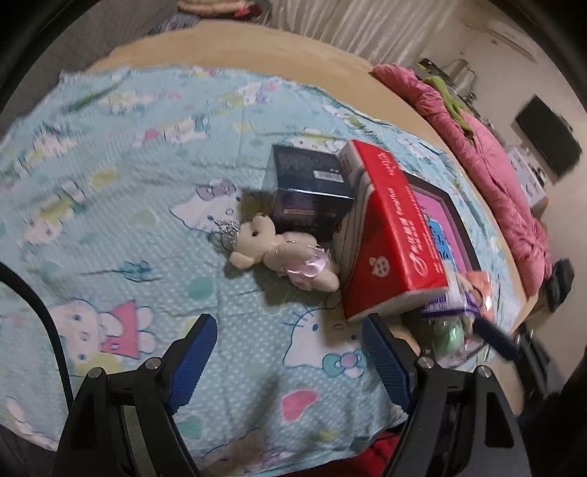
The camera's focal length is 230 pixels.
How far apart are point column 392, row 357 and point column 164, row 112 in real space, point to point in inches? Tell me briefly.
15.9 in or so.
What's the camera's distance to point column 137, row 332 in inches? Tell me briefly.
The depth is 5.5 in.
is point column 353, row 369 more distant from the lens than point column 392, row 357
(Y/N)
Y
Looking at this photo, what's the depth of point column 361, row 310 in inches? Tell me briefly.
It's 7.5 in away.
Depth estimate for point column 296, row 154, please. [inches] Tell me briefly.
Depth: 8.3 in.
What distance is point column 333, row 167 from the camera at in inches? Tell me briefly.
It's about 8.6 in away.
